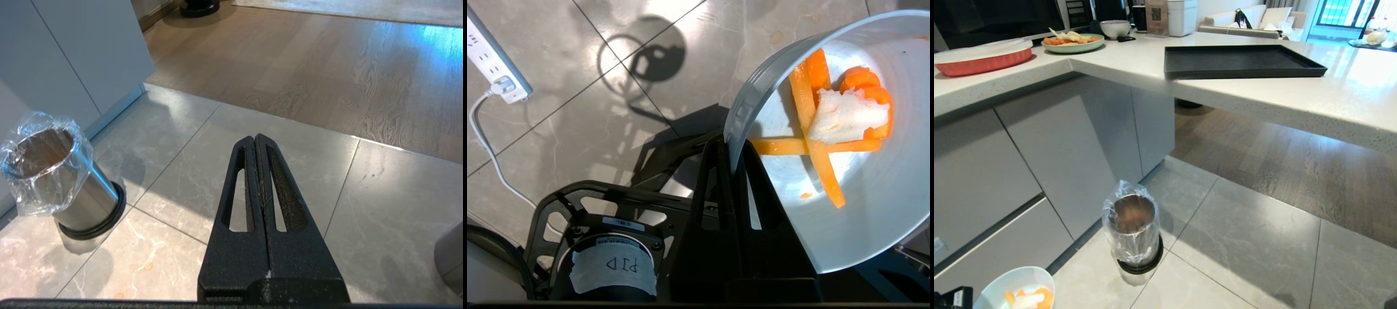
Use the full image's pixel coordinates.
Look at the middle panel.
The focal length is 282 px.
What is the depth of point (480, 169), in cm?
73.0
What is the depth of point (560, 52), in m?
0.640
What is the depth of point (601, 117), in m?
0.725
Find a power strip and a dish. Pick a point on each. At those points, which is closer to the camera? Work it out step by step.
Power strip: pixel (481, 51), depth ~ 58.7 cm
Dish: pixel (901, 194), depth ~ 13.8 cm
Depths: 13.8 < 58.7
Closer: dish
